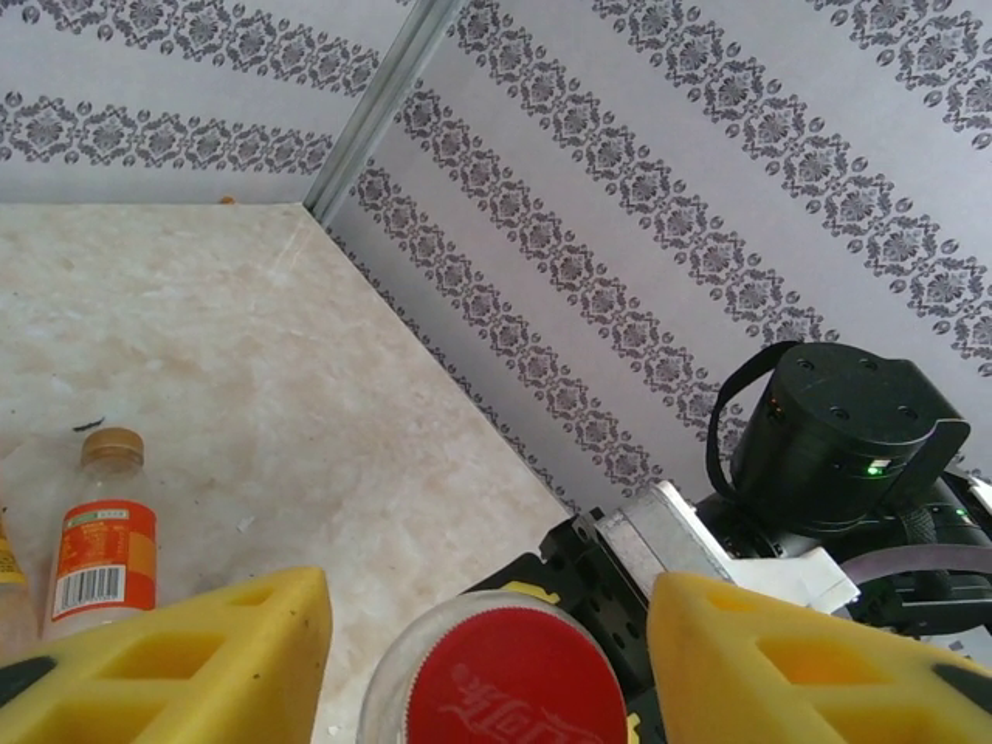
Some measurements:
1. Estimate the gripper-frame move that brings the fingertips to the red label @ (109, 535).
238 millimeters left, then 183 millimeters down, then 225 millimeters forward
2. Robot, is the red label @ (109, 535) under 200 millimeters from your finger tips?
no
